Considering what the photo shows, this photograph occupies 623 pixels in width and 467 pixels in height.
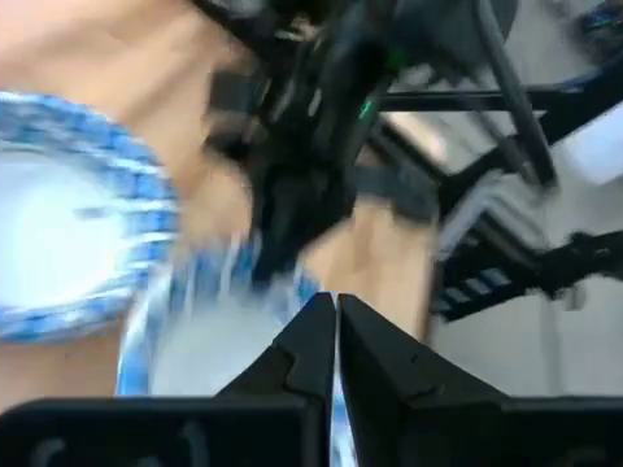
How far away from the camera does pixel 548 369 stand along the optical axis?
7.282ft

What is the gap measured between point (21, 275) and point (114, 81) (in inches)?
9.04

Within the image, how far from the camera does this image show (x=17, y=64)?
36.4 cm

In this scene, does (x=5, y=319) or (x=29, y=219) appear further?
(x=29, y=219)

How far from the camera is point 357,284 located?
1.600 feet

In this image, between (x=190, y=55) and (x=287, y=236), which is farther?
(x=190, y=55)

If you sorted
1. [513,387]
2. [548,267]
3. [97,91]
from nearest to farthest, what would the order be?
[97,91] < [548,267] < [513,387]

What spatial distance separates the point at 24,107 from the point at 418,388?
1.116ft

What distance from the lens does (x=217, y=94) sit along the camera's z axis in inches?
9.13

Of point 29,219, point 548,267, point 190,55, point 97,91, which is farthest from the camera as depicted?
point 548,267

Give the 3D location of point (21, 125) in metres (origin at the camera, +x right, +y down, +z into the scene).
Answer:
(-0.208, -0.078, 0.293)

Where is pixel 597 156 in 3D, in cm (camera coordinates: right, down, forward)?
(242.2, -65.3, 362.0)

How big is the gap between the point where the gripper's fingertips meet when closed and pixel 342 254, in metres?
0.386

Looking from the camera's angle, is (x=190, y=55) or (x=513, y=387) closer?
(x=190, y=55)

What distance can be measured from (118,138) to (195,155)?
0.108m

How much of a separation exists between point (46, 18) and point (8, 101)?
6.88 inches

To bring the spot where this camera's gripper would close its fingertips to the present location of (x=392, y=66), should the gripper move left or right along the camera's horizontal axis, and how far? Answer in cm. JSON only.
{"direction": "right", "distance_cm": 4.0}

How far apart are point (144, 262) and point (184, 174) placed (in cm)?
13.1

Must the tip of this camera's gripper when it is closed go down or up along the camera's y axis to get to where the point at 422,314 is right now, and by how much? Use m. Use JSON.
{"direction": "down", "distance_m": 0.082}

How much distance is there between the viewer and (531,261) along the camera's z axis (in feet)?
2.394

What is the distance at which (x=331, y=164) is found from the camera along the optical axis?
25.2 cm

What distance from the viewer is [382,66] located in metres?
0.246

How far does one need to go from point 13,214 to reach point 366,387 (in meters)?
0.320

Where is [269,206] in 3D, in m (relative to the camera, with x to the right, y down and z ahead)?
(-0.027, -0.017, 0.271)

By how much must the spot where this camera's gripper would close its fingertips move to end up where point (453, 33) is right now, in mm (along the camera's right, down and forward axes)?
(62, -117, 96)

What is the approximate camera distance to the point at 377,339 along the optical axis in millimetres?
77

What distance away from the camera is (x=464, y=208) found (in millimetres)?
606
